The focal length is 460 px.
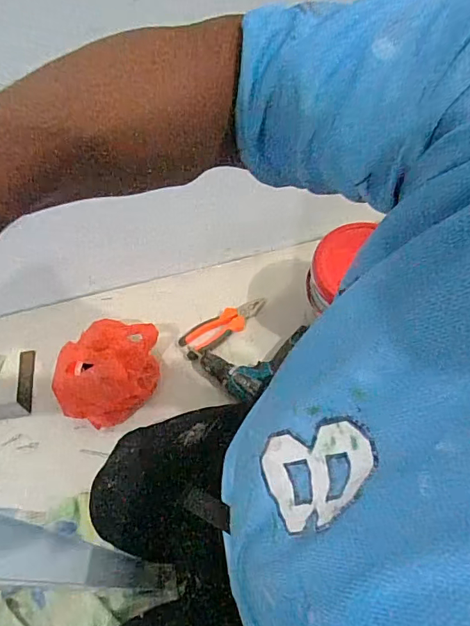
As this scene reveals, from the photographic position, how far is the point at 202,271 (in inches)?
39.58

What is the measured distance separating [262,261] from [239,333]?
178mm

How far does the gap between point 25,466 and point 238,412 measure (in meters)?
0.47

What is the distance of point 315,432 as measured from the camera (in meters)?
0.26

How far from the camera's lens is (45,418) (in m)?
0.86

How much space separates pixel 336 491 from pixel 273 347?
0.70 m

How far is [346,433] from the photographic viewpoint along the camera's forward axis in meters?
0.24

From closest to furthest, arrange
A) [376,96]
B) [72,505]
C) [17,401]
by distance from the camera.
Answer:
[376,96], [72,505], [17,401]

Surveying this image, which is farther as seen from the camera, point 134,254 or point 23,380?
point 134,254

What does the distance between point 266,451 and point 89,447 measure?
25.18 inches

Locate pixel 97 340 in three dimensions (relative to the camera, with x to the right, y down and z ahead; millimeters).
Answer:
(-263, 54, 868)

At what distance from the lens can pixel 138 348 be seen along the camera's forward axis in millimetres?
866

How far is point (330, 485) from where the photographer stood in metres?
0.25

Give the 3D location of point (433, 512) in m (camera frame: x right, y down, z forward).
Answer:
(0.085, 0.086, 0.197)

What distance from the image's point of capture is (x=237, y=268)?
1.00 m

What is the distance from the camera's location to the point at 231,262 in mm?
1018

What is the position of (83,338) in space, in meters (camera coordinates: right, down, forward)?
(-0.289, 0.050, 0.865)

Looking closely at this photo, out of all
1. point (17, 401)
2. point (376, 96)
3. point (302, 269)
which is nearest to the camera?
point (376, 96)

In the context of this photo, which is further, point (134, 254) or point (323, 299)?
point (134, 254)

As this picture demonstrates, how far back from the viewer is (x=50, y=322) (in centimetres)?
94.2

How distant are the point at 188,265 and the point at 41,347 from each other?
352mm

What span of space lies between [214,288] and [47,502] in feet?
1.70
